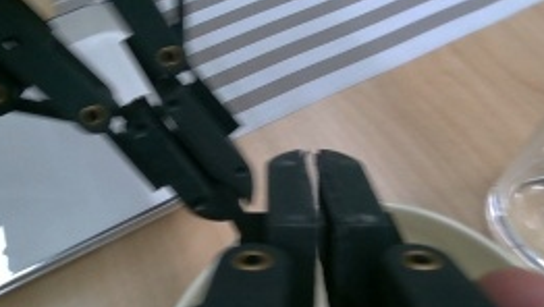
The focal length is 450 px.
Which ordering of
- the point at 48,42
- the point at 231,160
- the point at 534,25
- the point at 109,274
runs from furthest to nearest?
the point at 534,25
the point at 109,274
the point at 231,160
the point at 48,42

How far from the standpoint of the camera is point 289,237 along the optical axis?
7.7 cm

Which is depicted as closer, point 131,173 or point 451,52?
point 131,173

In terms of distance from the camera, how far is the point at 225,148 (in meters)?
0.124

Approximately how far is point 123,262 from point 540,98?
254mm

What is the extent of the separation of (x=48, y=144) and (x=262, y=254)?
8.81 inches

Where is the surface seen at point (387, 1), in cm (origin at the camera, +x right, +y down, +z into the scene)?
(7.9, -10.4, 31.1)

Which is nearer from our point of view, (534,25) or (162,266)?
(162,266)

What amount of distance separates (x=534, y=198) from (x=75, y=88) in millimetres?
209

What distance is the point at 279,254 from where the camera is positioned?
0.071 metres

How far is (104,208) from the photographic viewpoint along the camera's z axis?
23.4cm

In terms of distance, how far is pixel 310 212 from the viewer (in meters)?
0.080

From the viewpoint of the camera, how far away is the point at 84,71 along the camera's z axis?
0.110 metres

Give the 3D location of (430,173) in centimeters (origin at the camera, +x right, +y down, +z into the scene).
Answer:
(8.6, 1.1, 24.4)

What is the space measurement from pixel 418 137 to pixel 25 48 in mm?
208

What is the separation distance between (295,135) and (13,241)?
0.520 ft

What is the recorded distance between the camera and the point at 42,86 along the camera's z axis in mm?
106

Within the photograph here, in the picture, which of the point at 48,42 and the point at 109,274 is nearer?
the point at 48,42

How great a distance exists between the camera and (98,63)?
11.13 inches

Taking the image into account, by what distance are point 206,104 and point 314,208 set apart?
6.0 cm

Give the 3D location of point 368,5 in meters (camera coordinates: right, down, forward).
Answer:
(0.066, -0.101, 0.310)

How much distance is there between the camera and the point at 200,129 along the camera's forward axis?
0.120m

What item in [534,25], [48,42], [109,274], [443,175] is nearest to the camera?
[48,42]
